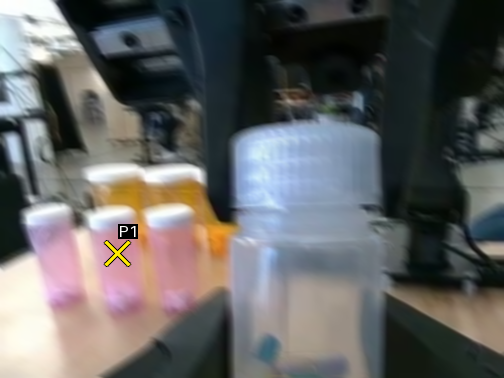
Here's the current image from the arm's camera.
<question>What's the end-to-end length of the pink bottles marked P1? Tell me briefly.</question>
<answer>About 6.4 centimeters.</answer>
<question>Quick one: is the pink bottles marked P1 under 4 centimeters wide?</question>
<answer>yep</answer>
